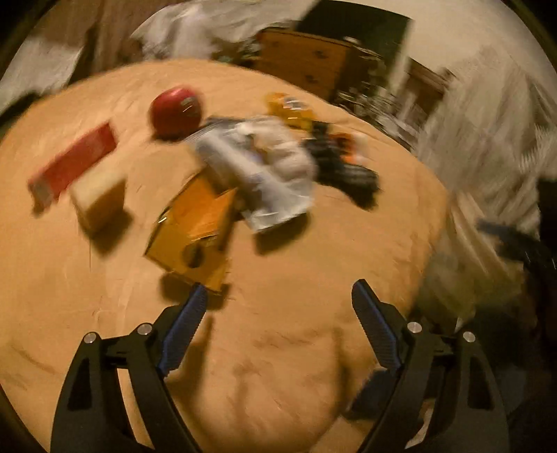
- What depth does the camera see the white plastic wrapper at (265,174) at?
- 16.8cm
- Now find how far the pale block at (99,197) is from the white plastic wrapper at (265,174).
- 13.3cm
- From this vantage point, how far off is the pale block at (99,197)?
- 11.2cm
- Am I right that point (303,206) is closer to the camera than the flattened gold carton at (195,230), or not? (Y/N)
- N
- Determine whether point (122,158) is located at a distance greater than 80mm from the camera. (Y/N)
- Y
